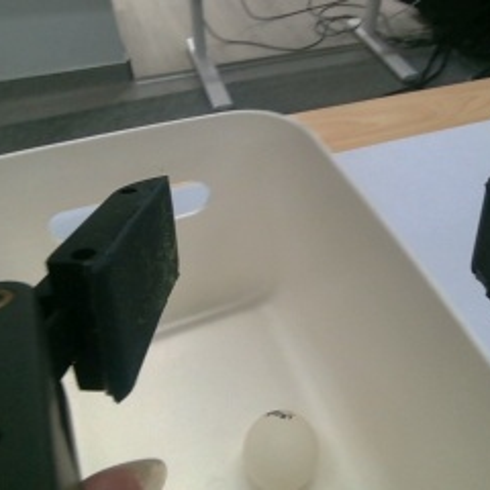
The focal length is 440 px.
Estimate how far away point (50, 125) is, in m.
1.456
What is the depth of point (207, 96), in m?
1.621
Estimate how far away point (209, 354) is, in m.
0.290
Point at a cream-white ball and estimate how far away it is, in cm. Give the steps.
Pixel: (280, 446)
Endpoints: (243, 450), (317, 450)
Size in the image = 317 - 243 = 74 px
Physical size ≈ 4.0 cm
Depth = focal length × physical size / size in the image = 440 × 4.0 / 74 = 23.8 cm
